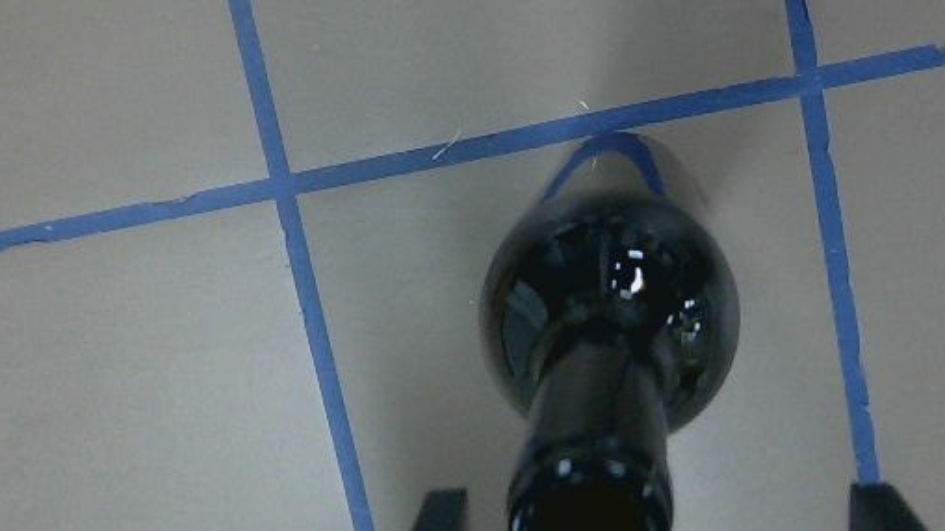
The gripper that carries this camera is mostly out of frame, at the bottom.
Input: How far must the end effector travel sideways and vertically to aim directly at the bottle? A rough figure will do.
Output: left by 0.01 meters, up by 0.03 meters
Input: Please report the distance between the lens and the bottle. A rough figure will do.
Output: 0.20 meters
